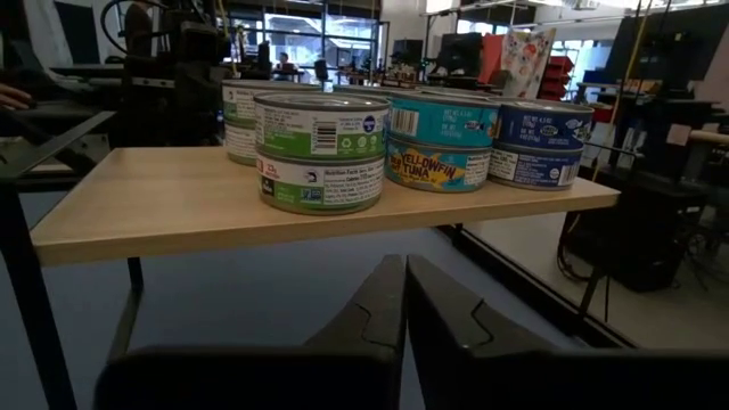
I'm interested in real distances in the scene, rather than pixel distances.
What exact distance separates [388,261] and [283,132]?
0.429 feet

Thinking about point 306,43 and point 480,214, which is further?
point 306,43

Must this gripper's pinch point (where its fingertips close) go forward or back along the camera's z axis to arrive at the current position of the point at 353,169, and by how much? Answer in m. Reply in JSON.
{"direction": "forward", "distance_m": 0.109}

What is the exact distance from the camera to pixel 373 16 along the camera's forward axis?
4.590 metres

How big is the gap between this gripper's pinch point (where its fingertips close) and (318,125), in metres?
0.119

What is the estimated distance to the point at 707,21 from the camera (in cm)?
218.1

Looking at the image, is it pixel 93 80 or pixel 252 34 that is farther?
pixel 252 34

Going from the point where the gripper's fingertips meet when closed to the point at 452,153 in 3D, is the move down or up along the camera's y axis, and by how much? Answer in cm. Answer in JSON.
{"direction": "up", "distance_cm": 5.6}

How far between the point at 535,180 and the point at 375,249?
0.244 meters

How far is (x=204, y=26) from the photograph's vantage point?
1.712 feet

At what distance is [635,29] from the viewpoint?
2.571 metres

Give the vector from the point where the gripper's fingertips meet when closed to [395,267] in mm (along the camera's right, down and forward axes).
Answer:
(-3, -3, -14)

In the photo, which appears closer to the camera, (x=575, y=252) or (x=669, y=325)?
(x=669, y=325)

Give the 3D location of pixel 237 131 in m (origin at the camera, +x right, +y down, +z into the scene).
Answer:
(-0.104, -0.060, 0.297)

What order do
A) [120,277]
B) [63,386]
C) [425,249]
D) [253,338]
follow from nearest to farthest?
[63,386] → [253,338] → [120,277] → [425,249]

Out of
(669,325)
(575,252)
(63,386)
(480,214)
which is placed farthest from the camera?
(575,252)

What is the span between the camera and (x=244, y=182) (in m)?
0.261

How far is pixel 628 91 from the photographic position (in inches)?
97.30

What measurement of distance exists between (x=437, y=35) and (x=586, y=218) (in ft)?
12.099

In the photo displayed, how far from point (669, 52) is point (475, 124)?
2945 millimetres

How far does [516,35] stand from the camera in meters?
5.608

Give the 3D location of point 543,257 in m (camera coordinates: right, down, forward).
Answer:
(1.075, 0.313, 2.241)

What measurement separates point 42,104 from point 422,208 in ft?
4.120

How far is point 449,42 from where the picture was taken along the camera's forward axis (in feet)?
15.697

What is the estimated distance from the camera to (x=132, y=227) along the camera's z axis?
0.614 feet

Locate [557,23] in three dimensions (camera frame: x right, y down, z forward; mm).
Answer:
(2515, -2413, 4839)

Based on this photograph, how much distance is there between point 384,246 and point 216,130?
412mm
